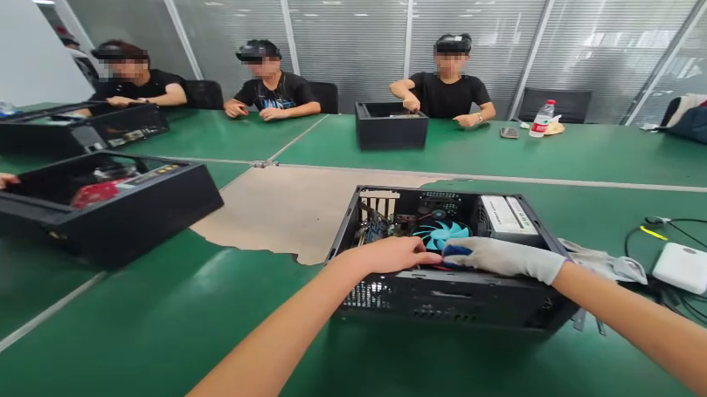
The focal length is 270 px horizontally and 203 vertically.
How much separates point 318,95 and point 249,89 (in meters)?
0.485

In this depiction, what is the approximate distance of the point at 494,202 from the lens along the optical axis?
0.523 m

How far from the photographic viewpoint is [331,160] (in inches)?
43.58

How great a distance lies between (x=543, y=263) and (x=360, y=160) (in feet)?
2.849

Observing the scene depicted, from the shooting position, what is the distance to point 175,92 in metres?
1.776

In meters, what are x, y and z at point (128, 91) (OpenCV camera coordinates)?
(-1.486, -0.955, 1.888)

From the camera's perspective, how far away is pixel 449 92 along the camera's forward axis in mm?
1450

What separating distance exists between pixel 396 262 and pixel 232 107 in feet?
5.420

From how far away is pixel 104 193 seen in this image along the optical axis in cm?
76.5

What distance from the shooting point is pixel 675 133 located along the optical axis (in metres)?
1.202

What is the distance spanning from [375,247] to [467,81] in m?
1.545

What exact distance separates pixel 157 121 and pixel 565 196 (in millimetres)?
1849

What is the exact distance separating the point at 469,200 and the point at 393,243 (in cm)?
25.7

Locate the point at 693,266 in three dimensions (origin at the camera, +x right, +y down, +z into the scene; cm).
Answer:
(71.0, 19.2, 52.7)

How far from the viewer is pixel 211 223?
0.760 m

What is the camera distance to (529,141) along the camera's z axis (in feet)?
4.115

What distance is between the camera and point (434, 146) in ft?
3.804

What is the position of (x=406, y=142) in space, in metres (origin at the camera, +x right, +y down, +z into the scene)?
(0.232, -0.315, 1.120)
